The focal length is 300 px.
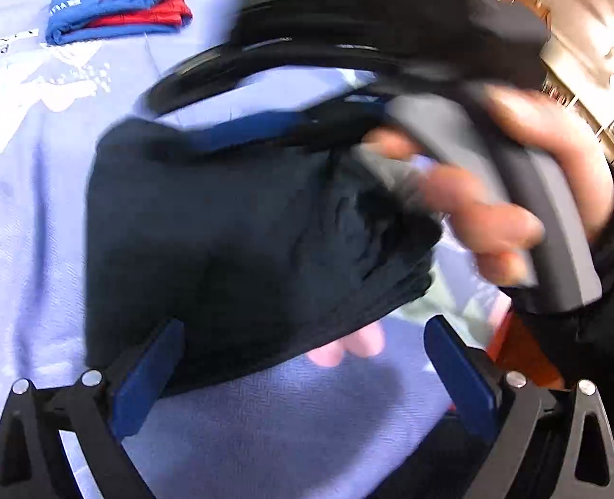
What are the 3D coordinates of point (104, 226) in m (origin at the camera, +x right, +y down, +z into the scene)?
(-0.122, -0.012, 0.147)

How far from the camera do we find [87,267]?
0.136 metres

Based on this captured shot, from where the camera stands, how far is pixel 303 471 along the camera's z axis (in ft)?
0.396

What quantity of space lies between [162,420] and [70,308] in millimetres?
80

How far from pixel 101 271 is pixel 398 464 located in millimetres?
210

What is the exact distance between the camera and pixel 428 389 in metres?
0.168

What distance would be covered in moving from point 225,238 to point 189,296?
0.136 ft

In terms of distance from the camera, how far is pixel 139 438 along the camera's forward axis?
0.323ft

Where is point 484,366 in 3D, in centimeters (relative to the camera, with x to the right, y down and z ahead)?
(5.6, 3.8, 7.6)

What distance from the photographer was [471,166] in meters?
0.084

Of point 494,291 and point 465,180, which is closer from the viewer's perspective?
point 465,180

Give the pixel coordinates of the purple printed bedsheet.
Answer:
(6, 226)

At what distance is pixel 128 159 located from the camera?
167 millimetres

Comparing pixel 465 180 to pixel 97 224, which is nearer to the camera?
pixel 465 180

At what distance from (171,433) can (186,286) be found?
0.260ft

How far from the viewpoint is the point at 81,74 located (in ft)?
0.695

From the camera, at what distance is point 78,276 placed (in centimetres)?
13.5

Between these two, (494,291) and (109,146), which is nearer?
(109,146)
